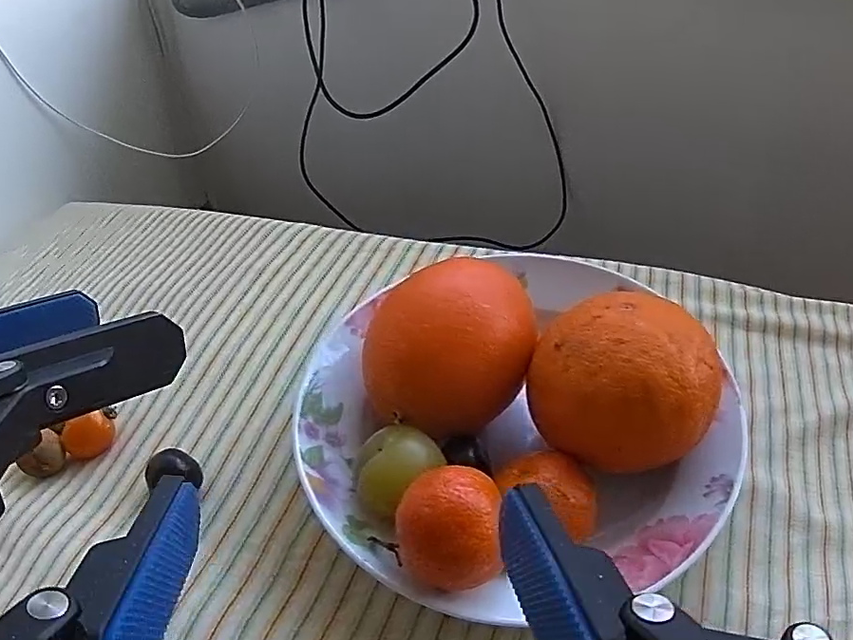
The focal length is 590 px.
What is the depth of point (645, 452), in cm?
17.0
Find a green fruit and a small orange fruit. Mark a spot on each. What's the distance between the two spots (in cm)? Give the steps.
Green fruit: at (401, 467), depth: about 18.8 cm
Small orange fruit: at (88, 433), depth: about 26.6 cm
Gap across the image: about 14.4 cm
Depth gap = 26.6 - 18.8 = 7.8 cm
Distance = sqrt(gap across the image^2 + depth gap^2) = sqrt(14.4^2 + 7.8^2) = 16.4 cm
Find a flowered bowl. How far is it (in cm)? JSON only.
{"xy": [672, 534], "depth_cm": 16.6}
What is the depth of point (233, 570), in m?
0.22
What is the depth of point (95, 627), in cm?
7.1
